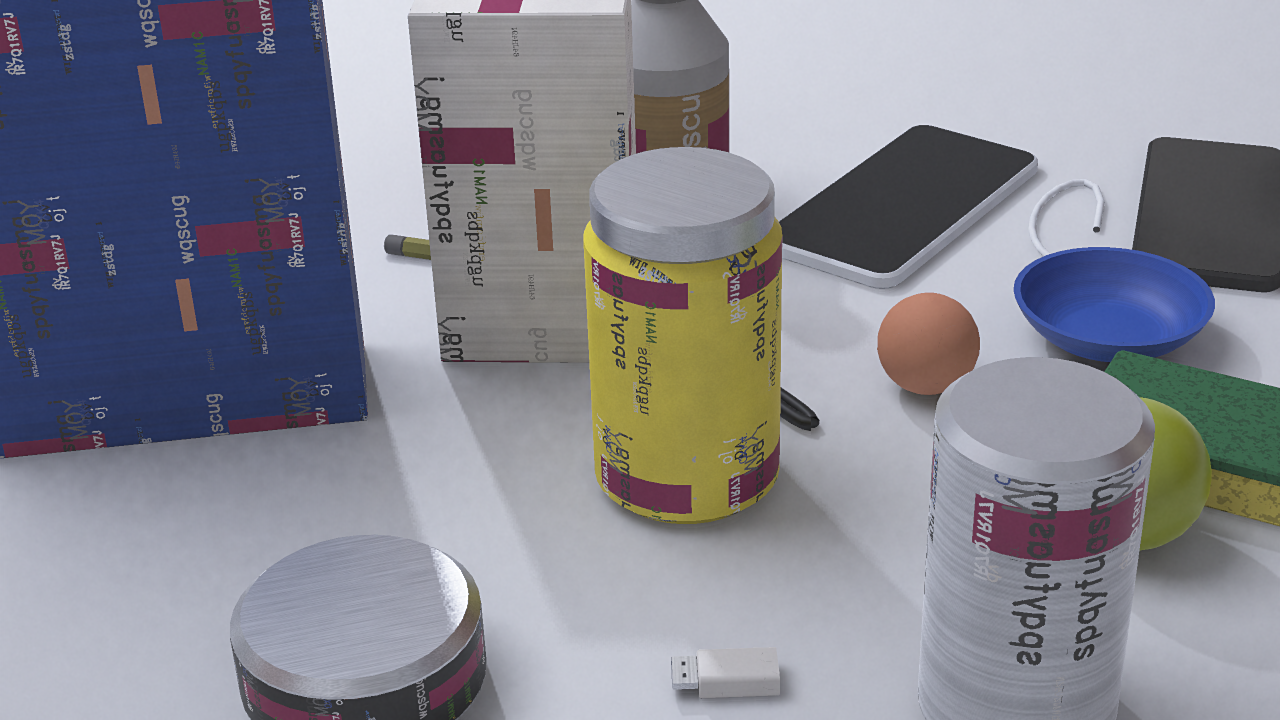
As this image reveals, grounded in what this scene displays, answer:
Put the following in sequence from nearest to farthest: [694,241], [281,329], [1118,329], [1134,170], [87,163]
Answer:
1. [694,241]
2. [87,163]
3. [281,329]
4. [1118,329]
5. [1134,170]

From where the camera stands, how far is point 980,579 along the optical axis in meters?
0.598

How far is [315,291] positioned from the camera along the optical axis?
78.4cm

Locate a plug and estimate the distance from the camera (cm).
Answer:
(728,672), 66.5 cm

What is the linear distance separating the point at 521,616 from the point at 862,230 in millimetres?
310

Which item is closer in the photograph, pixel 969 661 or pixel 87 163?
pixel 969 661

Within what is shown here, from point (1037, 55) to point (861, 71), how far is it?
0.340 ft

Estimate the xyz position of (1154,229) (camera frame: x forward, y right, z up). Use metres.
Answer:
(0.925, 0.244, 0.062)

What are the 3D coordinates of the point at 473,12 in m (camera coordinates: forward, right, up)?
(0.770, -0.066, 0.137)

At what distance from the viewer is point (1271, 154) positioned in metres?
0.988

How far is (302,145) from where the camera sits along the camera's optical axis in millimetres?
750

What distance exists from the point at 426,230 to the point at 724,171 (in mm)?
280

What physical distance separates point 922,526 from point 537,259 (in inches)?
7.93

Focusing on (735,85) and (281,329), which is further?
(735,85)

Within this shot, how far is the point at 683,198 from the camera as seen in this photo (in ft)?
2.299

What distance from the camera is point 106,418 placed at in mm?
800

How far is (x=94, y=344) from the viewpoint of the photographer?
78.2 cm

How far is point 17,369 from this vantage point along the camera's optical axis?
782mm
